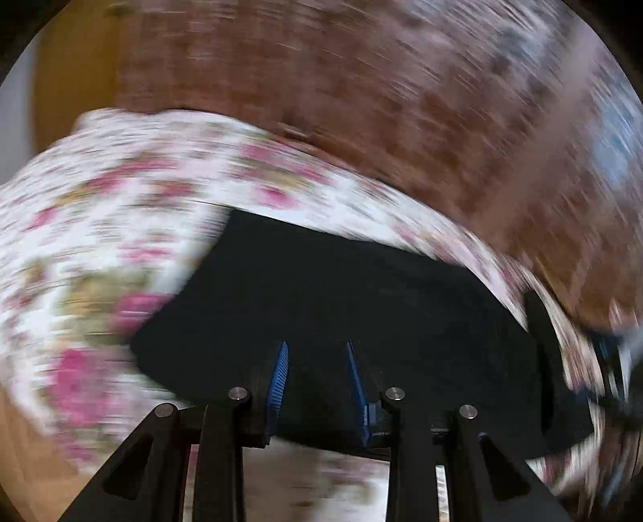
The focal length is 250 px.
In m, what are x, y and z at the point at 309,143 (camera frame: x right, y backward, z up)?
(-0.016, -0.503, 0.312)

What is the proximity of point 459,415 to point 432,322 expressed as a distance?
8.29 inches

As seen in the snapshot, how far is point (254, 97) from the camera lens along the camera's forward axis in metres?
0.416

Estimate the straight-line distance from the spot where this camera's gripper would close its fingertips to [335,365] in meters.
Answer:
0.073

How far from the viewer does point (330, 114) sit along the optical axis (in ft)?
1.418

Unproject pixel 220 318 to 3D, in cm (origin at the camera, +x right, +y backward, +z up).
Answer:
(-7.9, -19.1, -3.2)

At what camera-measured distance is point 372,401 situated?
76 mm

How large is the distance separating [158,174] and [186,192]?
0.240 ft

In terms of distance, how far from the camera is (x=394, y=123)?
40.5 centimetres

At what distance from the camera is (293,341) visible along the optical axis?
0.646ft

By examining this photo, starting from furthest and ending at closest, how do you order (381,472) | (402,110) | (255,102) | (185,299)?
(255,102) → (402,110) → (185,299) → (381,472)

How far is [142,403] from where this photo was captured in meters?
0.126

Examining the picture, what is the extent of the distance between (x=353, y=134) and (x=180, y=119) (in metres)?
0.399

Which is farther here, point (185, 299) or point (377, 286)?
point (377, 286)

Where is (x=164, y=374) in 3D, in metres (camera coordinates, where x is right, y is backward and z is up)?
(-0.111, -0.147, -0.069)

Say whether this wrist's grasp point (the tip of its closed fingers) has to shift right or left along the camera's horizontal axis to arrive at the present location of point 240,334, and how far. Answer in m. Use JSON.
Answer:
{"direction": "left", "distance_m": 0.060}

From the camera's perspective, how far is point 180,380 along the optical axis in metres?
0.149

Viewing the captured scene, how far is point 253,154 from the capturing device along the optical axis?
0.402m

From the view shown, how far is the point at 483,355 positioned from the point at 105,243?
0.462 meters

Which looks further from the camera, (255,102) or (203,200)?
(255,102)

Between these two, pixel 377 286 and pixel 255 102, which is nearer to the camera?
pixel 377 286

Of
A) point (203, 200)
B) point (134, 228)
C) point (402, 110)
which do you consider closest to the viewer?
point (134, 228)

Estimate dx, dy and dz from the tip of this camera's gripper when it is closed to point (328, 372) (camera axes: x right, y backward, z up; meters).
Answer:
(0.010, -0.056, -0.039)

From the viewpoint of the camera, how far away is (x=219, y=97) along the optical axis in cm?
41.6

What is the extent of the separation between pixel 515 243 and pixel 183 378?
0.813m

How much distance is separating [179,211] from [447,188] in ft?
1.791

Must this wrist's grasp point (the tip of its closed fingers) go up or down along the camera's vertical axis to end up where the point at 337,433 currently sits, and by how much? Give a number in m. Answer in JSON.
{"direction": "down", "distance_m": 0.079}
